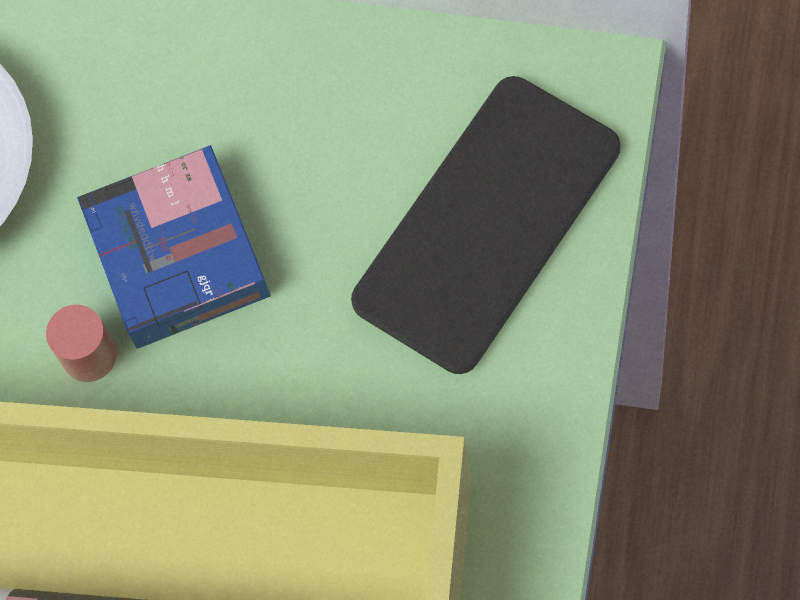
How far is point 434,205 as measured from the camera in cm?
129.6

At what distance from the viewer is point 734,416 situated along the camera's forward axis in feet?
6.41

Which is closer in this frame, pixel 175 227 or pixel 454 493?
pixel 454 493

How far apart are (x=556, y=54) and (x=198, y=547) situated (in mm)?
317

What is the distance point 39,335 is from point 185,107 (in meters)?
0.14

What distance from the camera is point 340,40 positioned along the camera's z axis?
1.34 metres

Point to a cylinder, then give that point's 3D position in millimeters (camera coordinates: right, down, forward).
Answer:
(81, 343), at (-157, 21, 1254)

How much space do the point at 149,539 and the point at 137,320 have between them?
10.9cm

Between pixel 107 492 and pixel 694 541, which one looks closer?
pixel 107 492

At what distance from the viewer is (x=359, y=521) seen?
1.25 metres

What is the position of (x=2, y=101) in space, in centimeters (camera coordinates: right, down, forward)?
(-20.6, -10.3, 132.3)

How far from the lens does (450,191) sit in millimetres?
1298

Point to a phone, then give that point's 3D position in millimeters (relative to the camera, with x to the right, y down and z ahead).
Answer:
(485, 224), at (43, -38, 1290)

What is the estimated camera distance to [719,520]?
192.9 centimetres

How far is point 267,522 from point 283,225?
0.16 metres

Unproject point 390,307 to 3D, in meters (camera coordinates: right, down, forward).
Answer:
(-0.005, 0.004, 1.280)

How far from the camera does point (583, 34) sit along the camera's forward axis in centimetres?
132.9

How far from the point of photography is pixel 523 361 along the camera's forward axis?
1.27 meters
